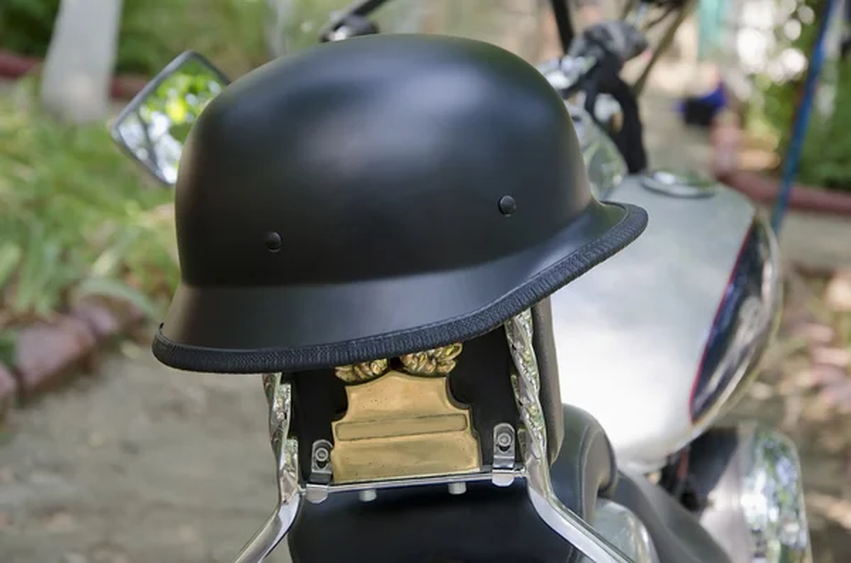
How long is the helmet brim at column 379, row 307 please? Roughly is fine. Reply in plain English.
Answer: About 313 millimetres, I think.
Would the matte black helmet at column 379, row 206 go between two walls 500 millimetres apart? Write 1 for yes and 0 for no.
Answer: 1
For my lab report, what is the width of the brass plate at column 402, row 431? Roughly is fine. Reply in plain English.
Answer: About 91 millimetres.
